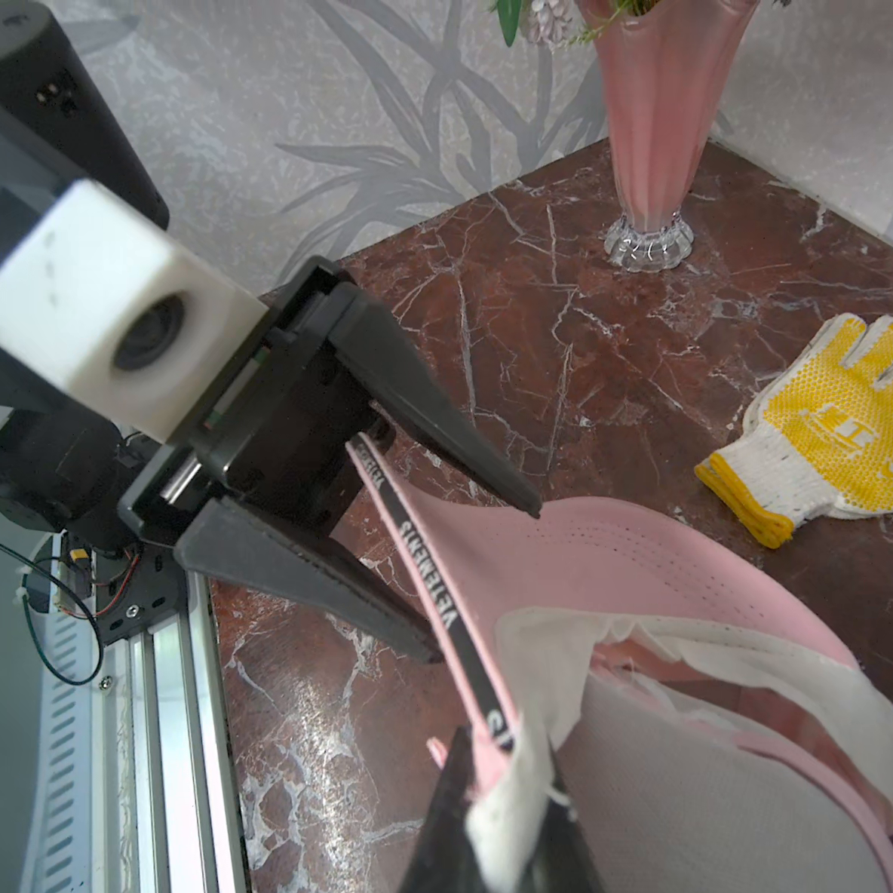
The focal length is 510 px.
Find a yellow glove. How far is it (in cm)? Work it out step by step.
Pixel: (863, 403)
Edges: (819, 331), (871, 515)
Span in the image = √((871 - 819)² + (515 - 331)²) = 191 px
Real span ≈ 15.5 cm
Depth = focal length × real span / span in the image = 510 × 15.5 / 191 = 41.4 cm
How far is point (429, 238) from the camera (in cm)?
63.6
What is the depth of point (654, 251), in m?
0.532
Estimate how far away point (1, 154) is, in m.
0.082
